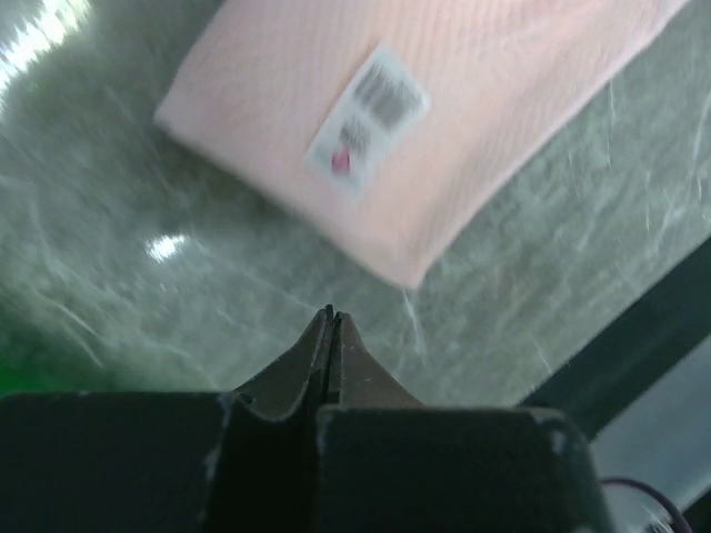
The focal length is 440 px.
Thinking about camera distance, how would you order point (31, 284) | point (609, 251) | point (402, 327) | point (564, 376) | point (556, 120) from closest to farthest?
point (31, 284) < point (556, 120) < point (402, 327) < point (609, 251) < point (564, 376)

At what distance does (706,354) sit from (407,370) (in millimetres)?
326

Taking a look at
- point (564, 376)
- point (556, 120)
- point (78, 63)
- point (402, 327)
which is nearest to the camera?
point (78, 63)

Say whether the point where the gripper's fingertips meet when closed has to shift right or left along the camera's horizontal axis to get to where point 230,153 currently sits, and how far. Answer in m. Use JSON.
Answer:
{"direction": "left", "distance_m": 0.038}

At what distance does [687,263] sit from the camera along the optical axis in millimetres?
313

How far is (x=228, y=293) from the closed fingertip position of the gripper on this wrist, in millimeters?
60

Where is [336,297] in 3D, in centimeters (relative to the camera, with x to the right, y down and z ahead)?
(-0.9, 1.3, 20.8)

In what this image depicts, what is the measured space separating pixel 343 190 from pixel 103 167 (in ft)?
0.279

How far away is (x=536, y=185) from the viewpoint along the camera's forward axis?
0.726 ft

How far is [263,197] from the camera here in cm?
17.0

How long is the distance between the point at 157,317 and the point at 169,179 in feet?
0.193

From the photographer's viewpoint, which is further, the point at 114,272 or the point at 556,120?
the point at 556,120

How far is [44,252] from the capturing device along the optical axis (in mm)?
150

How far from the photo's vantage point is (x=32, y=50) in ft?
0.404

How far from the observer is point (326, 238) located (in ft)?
0.623

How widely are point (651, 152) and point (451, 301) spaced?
0.141m

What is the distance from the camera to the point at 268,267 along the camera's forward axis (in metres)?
0.186

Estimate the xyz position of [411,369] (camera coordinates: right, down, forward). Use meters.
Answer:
(0.034, 0.059, 0.255)

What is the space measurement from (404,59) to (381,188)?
0.049 m

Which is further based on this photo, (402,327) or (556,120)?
(402,327)

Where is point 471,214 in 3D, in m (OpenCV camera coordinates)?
(0.057, -0.026, 0.210)

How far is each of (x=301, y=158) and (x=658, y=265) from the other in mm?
275

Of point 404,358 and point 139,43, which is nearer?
point 139,43

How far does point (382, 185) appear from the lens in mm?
181

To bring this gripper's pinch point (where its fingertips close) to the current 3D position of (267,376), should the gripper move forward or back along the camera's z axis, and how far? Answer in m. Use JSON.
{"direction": "back", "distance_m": 0.060}

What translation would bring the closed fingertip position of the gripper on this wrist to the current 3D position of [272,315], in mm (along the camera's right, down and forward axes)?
(-31, 4, 50)

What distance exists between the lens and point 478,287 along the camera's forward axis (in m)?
0.242
